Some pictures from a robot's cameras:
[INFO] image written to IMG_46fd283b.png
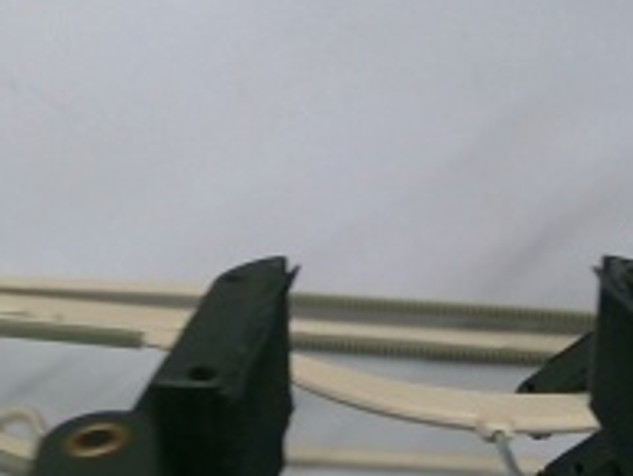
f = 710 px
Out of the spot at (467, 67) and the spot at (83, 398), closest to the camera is the spot at (83, 398).
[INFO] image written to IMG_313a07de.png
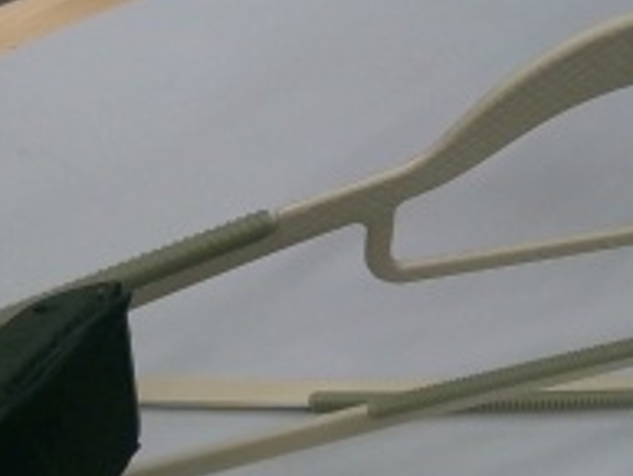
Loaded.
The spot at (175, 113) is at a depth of 40.0 centimetres.
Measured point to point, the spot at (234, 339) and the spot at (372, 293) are 6.1 centimetres apart.
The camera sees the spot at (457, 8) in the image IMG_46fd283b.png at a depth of 46.2 centimetres.
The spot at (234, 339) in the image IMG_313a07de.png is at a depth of 28.9 centimetres.
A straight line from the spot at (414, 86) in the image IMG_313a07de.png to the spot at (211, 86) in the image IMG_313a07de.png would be 11.7 centimetres long.
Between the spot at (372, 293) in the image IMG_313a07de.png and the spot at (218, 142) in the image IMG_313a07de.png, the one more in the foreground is the spot at (372, 293) in the image IMG_313a07de.png.
